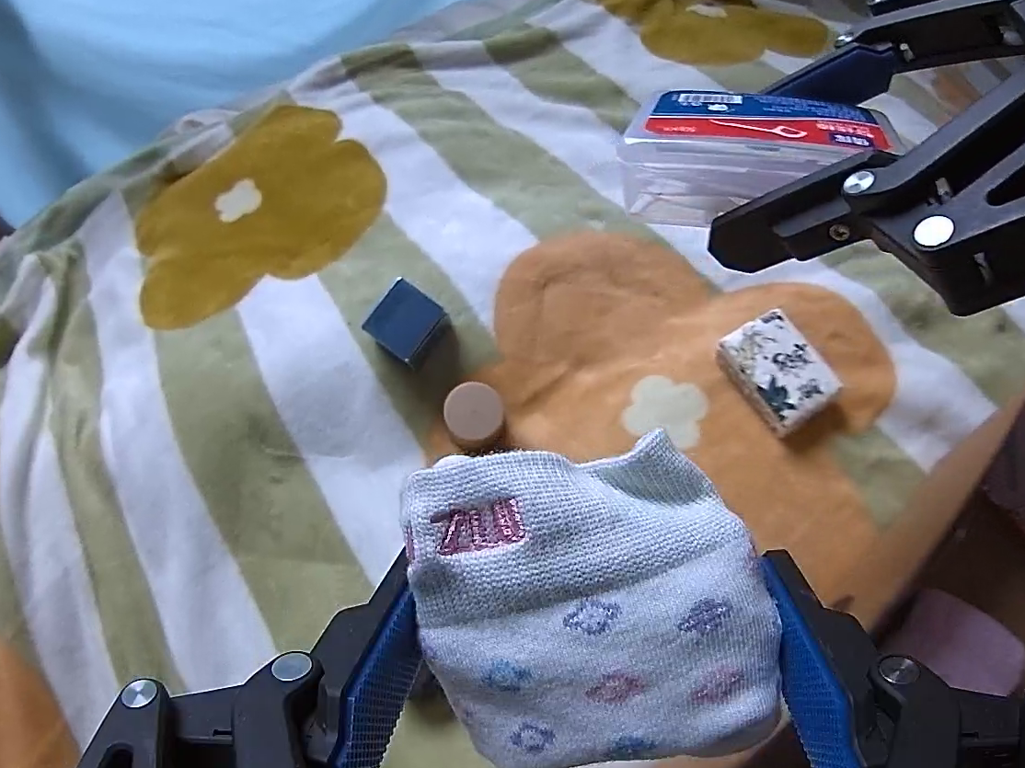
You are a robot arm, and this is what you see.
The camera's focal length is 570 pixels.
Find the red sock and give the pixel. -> I can't tell, because I don't see any red sock.
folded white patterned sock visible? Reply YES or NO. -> YES
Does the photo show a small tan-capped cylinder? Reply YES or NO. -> YES
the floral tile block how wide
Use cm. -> 6.4 cm
